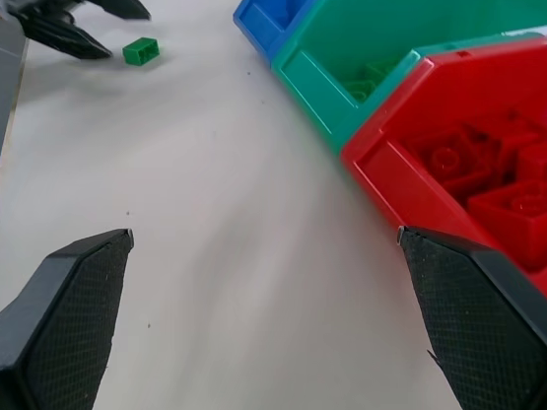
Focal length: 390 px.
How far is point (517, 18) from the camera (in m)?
0.273
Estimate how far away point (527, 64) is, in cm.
20.0
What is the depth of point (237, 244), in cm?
21.7
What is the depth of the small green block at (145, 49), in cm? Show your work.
Real span ≈ 3.6 cm
Edges: (125, 60), (157, 43)
Span in the image = √((157 − 125)² + (60 − 43)²) = 36 px
Distance from the camera = focal length × real span ÷ span in the image = 390 × 3.6 ÷ 36 = 39.0 cm
